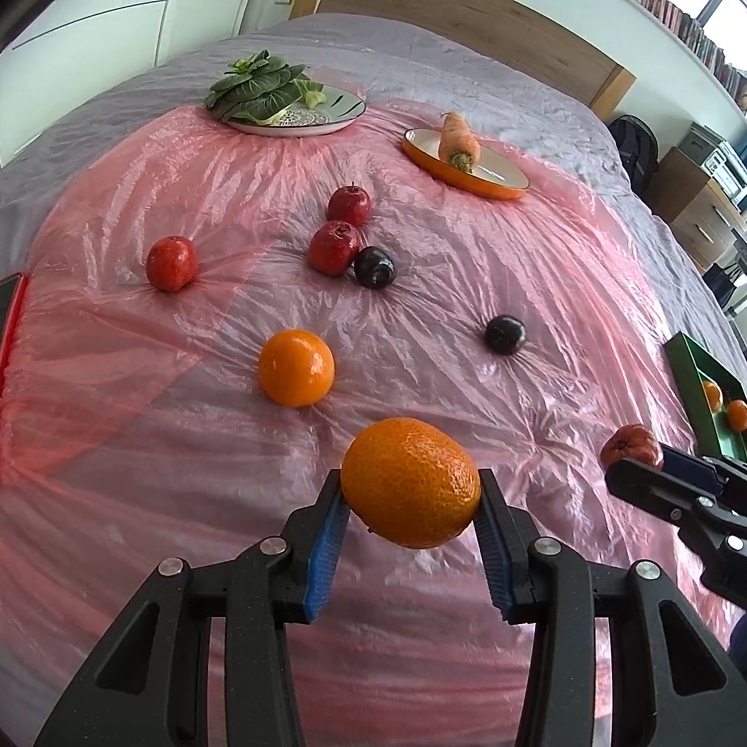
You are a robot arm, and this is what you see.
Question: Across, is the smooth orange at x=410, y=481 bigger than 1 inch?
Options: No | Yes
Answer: Yes

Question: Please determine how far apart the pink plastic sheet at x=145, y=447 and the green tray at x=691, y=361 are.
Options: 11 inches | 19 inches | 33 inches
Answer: 19 inches

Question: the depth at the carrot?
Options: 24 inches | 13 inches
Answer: 13 inches

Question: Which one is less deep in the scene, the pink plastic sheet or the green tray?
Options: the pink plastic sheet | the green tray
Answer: the pink plastic sheet

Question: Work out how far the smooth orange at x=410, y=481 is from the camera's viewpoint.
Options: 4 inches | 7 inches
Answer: 4 inches

